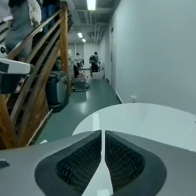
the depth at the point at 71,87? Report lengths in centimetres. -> about 296.0 cm
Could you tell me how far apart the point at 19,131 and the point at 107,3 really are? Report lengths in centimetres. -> about 335.6 cm
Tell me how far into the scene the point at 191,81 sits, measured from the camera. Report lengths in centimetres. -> about 45.3 cm
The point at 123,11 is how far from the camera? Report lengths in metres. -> about 1.456 m
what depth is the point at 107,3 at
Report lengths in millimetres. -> about 2190 mm
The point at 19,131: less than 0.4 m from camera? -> no
